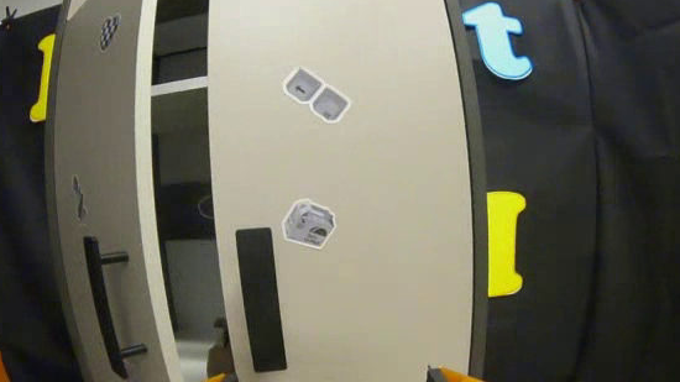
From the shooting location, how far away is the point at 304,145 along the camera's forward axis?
1.094 ft

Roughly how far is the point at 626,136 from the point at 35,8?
1976 mm

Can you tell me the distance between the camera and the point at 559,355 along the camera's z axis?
109.6cm

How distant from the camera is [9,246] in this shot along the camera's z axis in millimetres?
831

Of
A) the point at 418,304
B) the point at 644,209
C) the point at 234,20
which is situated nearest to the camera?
the point at 234,20

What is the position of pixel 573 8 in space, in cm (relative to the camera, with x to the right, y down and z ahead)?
(86.2, -76.6, 112.7)

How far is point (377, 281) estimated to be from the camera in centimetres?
35.5

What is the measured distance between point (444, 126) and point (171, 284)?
0.626 m

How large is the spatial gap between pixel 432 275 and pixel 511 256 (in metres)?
0.836

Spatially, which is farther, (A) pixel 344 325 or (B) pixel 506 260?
(B) pixel 506 260

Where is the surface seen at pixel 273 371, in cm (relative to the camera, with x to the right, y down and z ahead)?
(-5.8, 18.4, 31.9)

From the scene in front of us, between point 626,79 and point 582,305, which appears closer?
point 626,79

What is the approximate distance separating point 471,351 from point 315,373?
0.171 metres

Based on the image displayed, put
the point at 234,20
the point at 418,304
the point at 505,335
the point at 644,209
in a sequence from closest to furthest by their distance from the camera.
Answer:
the point at 234,20
the point at 418,304
the point at 644,209
the point at 505,335

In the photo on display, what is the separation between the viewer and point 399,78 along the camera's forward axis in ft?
1.218

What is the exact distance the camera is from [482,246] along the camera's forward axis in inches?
15.25

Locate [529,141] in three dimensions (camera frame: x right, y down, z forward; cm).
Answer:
(57.7, -17.3, 110.0)

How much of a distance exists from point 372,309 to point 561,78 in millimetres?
1167

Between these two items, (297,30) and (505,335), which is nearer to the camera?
(297,30)

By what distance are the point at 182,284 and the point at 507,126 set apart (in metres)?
0.993

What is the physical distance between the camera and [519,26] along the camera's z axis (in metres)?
1.100

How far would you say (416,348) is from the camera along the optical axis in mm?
364

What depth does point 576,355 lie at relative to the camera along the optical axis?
1099 millimetres
